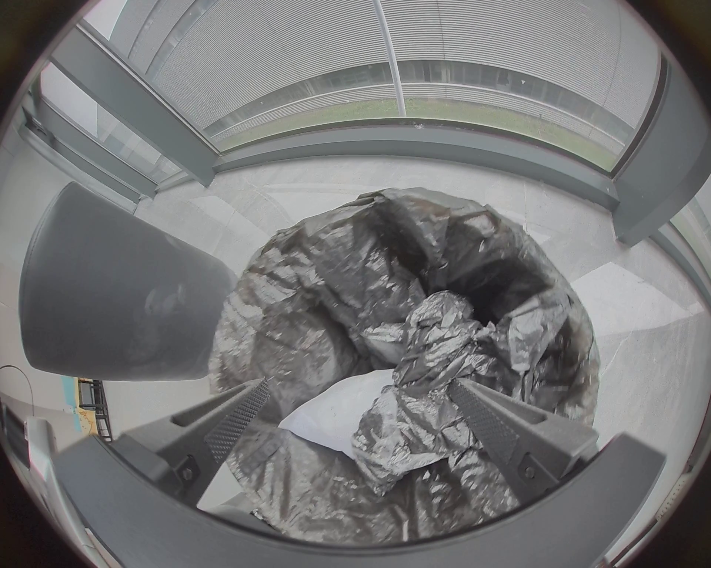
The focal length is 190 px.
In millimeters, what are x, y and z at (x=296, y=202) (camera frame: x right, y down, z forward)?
(-143, -202, 441)

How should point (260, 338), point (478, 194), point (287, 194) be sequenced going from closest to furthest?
point (260, 338), point (478, 194), point (287, 194)

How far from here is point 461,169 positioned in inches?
13.30

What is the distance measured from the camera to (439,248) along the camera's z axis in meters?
0.097

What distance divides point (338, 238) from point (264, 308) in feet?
0.207

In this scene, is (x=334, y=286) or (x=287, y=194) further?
(x=287, y=194)

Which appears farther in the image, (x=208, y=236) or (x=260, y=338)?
(x=208, y=236)

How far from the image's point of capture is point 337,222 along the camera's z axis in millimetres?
102

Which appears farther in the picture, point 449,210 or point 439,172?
point 439,172

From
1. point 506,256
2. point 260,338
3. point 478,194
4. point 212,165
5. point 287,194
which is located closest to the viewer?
point 506,256

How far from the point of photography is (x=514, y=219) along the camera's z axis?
11.28 inches

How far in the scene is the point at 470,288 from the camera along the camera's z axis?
0.357 feet

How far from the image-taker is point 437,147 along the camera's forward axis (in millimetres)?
346

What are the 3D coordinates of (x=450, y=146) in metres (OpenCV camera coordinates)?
(0.207, -0.296, 0.331)

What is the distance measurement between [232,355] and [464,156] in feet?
1.660

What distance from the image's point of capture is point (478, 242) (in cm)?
8.7

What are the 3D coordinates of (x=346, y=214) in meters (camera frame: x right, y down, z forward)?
(-0.004, -0.039, 0.102)

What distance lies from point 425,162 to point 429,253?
1.262ft

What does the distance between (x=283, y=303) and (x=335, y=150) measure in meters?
0.493

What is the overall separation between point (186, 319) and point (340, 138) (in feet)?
1.725

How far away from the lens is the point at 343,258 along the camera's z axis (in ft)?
0.359

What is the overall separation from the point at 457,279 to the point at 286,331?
0.371 feet

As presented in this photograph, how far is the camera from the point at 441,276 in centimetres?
10.8
